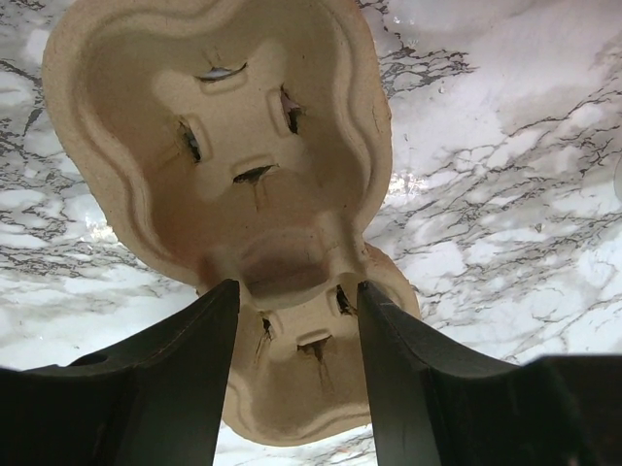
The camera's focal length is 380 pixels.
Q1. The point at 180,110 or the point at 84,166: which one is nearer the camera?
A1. the point at 84,166

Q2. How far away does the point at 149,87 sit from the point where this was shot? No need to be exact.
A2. 147 mm

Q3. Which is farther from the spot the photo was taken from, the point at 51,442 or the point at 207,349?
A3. the point at 207,349

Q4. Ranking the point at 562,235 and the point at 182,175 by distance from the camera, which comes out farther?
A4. the point at 562,235

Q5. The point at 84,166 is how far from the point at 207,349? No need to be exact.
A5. 74 mm

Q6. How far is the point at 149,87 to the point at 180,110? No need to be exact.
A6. 15 mm

